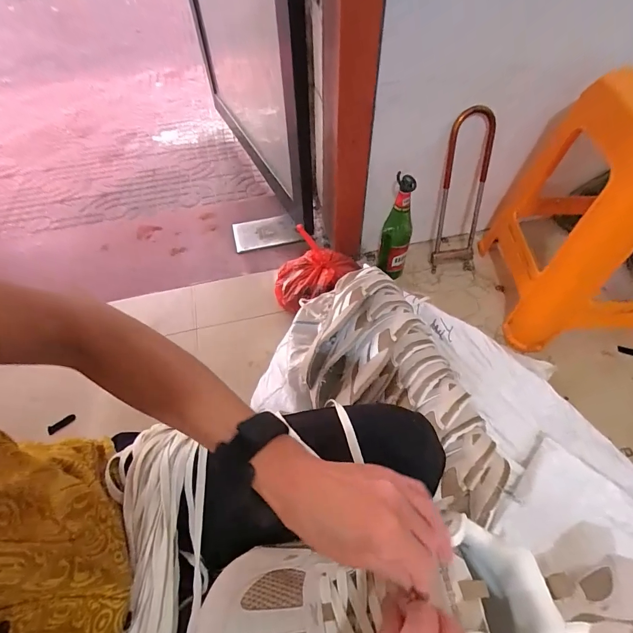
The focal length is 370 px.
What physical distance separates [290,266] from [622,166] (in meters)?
0.65

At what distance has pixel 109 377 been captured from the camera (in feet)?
0.91

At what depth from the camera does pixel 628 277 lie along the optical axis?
1.02 meters

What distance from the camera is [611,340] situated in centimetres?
84.5

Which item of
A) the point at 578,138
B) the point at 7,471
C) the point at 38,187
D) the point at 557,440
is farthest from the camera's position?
the point at 38,187

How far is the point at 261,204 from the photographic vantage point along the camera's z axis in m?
1.13

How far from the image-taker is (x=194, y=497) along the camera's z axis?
35.6 cm

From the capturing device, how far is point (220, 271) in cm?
106.7

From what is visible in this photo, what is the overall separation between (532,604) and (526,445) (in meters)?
0.40

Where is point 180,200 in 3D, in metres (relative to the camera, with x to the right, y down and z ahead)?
(-0.440, -0.374, 1.181)

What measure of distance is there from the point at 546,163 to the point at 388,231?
1.340 feet

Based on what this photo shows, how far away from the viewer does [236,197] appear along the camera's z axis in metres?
1.20

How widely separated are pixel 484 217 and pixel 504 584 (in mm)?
1009

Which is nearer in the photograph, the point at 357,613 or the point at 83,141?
the point at 357,613

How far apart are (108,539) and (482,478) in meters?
0.45

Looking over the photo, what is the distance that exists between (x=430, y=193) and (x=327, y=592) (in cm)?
91.5

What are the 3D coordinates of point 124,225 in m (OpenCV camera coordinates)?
(-0.561, -0.265, 1.069)

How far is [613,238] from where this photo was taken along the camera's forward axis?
63.6 cm

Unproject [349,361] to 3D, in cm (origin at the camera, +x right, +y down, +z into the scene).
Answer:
(5.5, 7.6, 62.1)

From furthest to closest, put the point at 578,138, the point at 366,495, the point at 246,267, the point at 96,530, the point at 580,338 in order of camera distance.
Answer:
1. the point at 246,267
2. the point at 580,338
3. the point at 578,138
4. the point at 96,530
5. the point at 366,495

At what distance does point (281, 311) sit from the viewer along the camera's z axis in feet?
2.95

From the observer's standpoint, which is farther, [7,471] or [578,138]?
[578,138]

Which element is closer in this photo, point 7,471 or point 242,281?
point 7,471
